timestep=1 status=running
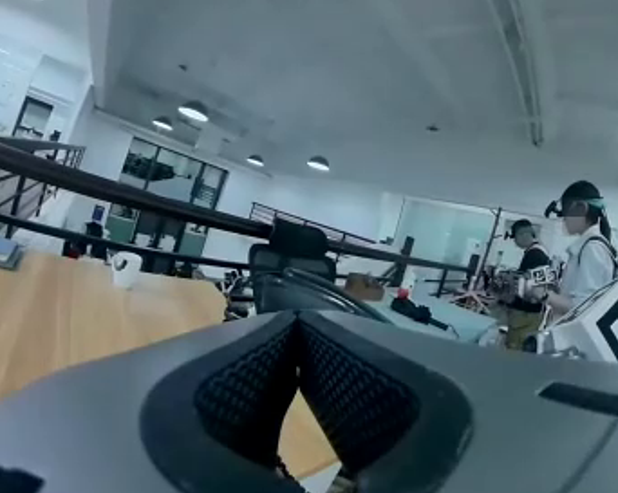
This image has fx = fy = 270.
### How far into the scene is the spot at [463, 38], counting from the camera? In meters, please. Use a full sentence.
The depth of the spot at [463, 38] is 2.37 metres.

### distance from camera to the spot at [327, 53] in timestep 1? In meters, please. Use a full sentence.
Along the camera's viewing axis, the spot at [327, 53] in timestep 1 is 3.20 metres out.

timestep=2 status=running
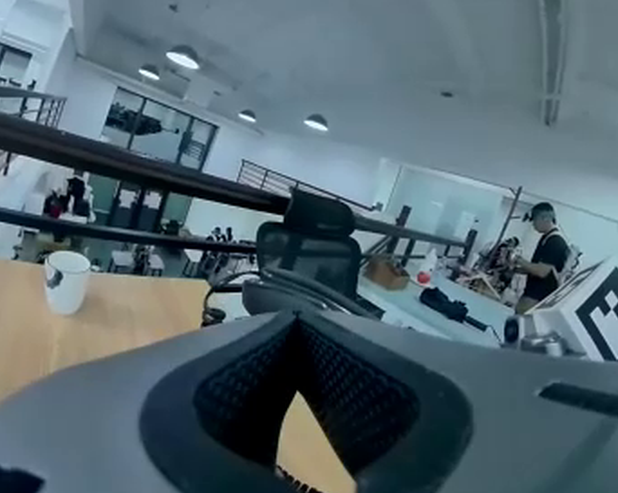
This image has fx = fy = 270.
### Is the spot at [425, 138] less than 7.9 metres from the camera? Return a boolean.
true

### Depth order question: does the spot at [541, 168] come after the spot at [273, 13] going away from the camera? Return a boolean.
true

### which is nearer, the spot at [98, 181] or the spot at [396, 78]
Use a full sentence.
In the depth comparison of the spot at [98, 181] and the spot at [396, 78], the closer one is the spot at [396, 78].

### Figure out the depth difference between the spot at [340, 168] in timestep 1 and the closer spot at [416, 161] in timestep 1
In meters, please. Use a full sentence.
The difference in camera distance, the spot at [340, 168] in timestep 1 minus the spot at [416, 161] in timestep 1, is 0.86 metres.

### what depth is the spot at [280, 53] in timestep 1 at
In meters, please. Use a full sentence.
In camera coordinates, the spot at [280, 53] in timestep 1 has a depth of 3.35 metres.

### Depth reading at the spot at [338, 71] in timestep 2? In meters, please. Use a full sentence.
The spot at [338, 71] in timestep 2 sits 4.35 metres from the camera.

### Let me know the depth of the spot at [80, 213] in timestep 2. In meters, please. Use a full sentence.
The camera's distance to the spot at [80, 213] in timestep 2 comes out to 4.93 metres.

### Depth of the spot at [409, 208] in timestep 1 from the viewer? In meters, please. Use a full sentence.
The camera sees the spot at [409, 208] in timestep 1 at a depth of 6.19 metres.

